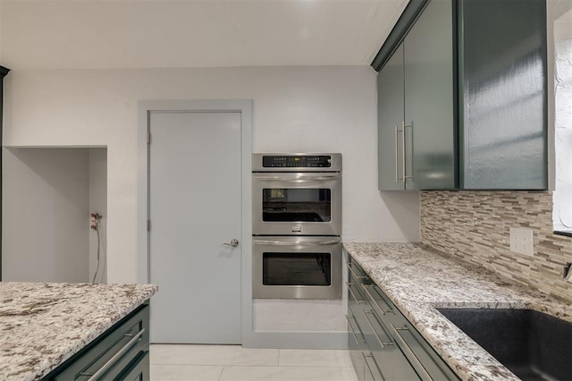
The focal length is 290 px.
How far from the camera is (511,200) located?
142cm

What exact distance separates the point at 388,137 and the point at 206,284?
194cm

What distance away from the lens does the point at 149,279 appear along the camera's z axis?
2551 mm

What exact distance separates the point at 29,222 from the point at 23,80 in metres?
1.27

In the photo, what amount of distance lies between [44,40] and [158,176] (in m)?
1.22

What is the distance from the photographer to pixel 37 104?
257 cm

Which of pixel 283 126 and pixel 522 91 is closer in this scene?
pixel 522 91

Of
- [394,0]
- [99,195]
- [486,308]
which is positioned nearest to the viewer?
[486,308]

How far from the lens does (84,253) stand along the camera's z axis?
3359 mm

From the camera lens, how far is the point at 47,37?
204cm

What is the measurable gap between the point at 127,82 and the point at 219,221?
145 cm

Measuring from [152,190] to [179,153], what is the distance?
1.32ft

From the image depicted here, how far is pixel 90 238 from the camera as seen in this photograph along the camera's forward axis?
3426 millimetres

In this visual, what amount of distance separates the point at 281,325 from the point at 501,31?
7.92 feet

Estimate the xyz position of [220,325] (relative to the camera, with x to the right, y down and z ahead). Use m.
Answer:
(-0.57, 1.18, 2.55)

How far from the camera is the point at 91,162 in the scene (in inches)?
135

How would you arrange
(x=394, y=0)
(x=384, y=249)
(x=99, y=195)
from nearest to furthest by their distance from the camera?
(x=394, y=0) < (x=384, y=249) < (x=99, y=195)

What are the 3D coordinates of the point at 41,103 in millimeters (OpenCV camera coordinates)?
(-2143, -764, 2566)

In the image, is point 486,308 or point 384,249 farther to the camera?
point 384,249

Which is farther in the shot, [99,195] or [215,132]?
[99,195]

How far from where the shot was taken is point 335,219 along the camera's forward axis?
2471 millimetres

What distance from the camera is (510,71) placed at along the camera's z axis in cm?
120

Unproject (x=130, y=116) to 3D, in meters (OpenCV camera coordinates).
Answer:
(-1.37, -0.65, 2.57)
